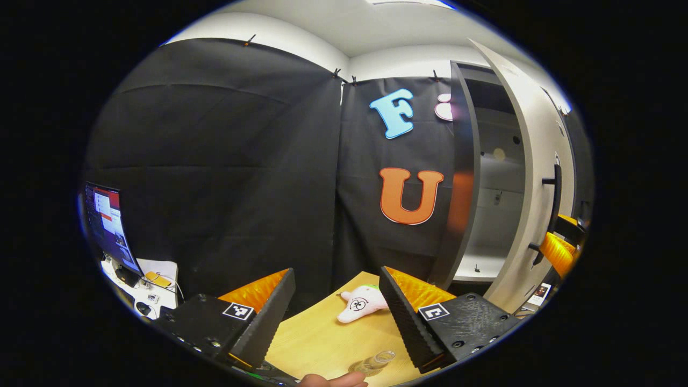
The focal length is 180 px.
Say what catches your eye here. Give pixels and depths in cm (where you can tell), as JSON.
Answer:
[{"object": "small clear bottle", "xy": [372, 364]}, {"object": "cabinet", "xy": [486, 215], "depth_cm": 42.3}, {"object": "pale plush toy", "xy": [359, 303], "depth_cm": 46.3}, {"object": "monitor", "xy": [107, 223]}, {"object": "wooden table", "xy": [317, 338]}, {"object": "door", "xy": [529, 177]}]

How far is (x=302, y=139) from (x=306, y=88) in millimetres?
330

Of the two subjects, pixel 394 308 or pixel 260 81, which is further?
pixel 260 81

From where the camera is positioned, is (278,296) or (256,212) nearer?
(278,296)

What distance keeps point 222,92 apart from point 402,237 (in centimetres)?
108.6

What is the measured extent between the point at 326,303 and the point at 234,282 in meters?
0.458

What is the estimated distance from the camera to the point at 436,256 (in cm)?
65.8

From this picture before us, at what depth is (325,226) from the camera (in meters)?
0.869

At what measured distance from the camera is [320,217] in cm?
84.6

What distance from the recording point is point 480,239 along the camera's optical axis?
1.419 feet

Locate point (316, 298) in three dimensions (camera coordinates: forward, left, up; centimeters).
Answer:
(89.2, 17.0, -72.6)

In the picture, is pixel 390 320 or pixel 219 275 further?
pixel 219 275

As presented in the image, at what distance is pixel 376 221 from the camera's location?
32.18 inches

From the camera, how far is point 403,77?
29.28 inches

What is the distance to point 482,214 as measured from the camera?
43.2 centimetres

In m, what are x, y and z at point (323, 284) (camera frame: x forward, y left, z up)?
(0.908, 0.121, -0.599)

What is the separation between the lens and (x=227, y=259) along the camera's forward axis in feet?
1.905

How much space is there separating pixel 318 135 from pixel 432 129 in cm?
56.3
